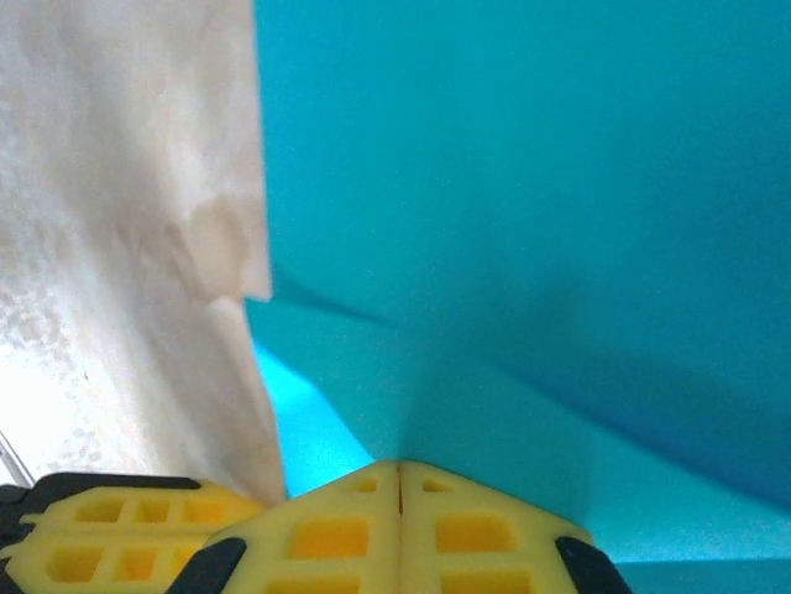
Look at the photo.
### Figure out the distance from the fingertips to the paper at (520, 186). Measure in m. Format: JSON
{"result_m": 0.061}

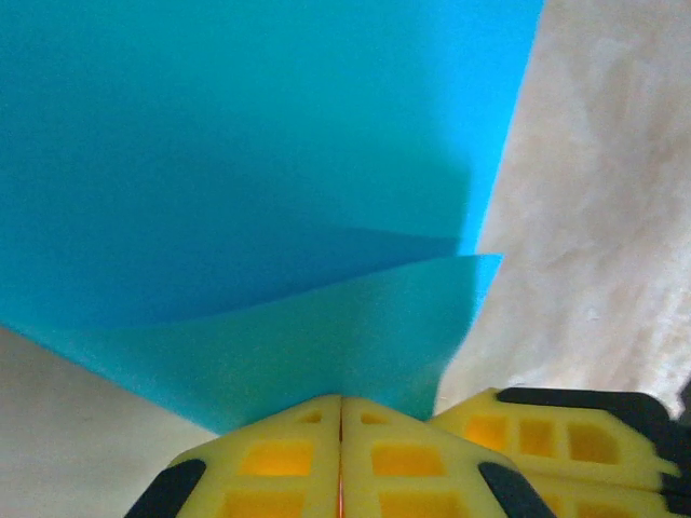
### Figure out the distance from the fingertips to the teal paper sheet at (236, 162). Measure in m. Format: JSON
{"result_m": 0.060}

